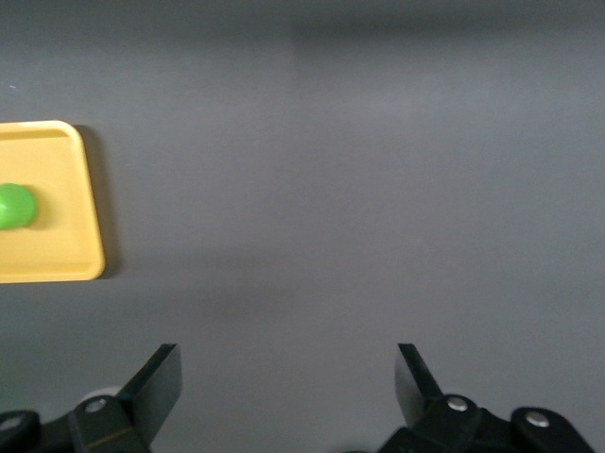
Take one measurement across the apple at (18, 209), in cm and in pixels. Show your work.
True size ≈ 7.0 cm
Endpoints: (18, 185), (18, 227)
Size in the image = 227 - 185 = 42 px
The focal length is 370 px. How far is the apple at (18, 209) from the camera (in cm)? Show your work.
Distance = focal length × true size / size in the image = 370 × 7.0 / 42 = 61.7 cm
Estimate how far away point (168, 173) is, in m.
0.601
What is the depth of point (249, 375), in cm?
67.9
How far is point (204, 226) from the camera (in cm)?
61.9
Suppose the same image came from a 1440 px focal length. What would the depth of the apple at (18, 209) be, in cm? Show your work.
Distance = focal length × true size / size in the image = 1440 × 7.0 / 42 = 240.0 cm
